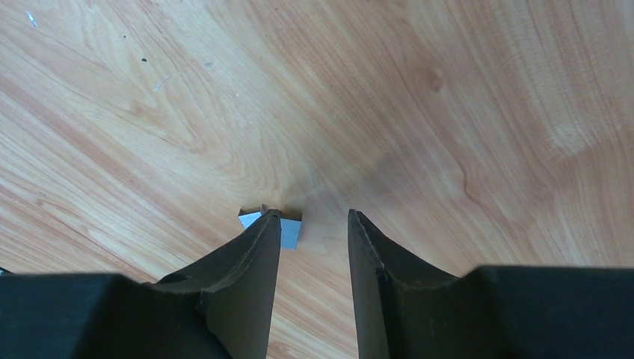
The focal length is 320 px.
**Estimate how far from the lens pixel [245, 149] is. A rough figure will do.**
14 cm

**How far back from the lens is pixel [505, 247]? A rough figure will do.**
17 cm

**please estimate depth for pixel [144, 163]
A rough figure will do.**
15 cm

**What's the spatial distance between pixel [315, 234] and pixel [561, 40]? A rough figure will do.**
13 cm

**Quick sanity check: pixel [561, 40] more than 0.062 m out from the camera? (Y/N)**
Y

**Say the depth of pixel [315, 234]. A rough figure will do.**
17 cm

